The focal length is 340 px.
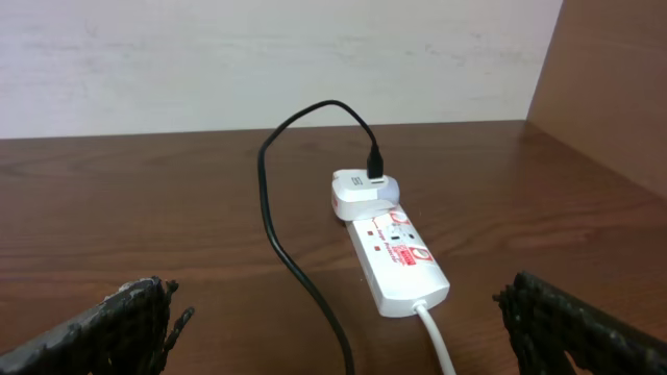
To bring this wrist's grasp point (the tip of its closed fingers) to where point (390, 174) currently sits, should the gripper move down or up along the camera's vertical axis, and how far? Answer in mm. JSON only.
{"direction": "up", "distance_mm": 52}

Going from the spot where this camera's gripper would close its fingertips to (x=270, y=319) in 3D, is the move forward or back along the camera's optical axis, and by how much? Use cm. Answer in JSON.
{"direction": "forward", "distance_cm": 18.6}

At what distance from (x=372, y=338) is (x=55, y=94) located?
58.7cm

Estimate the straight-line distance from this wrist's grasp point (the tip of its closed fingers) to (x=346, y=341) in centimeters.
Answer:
19.2

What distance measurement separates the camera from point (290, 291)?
30.7 centimetres

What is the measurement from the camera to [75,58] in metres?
0.501

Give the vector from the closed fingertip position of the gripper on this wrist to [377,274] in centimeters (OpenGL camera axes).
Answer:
(4.1, -4.2, -19.8)

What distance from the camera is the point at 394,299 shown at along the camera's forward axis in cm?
27.4

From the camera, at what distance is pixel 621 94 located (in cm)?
49.2

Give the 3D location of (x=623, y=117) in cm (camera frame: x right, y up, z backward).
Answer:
(43.0, 10.1, -49.1)

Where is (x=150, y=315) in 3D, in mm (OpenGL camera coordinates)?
(-44, -31, -81)

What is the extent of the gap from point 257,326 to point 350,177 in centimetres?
17.1

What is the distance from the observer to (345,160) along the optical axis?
1.715 feet

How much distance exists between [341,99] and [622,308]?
1.573ft

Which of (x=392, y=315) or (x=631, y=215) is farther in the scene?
(x=631, y=215)

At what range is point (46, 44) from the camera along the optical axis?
0.485m

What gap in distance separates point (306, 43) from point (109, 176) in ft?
1.173

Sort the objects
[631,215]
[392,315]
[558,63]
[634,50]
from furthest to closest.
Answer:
1. [558,63]
2. [634,50]
3. [631,215]
4. [392,315]

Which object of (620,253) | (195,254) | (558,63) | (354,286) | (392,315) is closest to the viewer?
(392,315)

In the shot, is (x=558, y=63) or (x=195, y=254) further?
(x=558, y=63)

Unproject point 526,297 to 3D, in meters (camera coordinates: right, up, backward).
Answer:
(0.049, -0.028, -0.084)

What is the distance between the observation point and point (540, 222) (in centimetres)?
40.8

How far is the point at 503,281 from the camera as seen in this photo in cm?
32.5

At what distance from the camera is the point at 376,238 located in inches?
13.12

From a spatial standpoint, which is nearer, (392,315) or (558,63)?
(392,315)

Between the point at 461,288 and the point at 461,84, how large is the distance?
457mm

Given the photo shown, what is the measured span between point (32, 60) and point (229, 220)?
1.323 feet
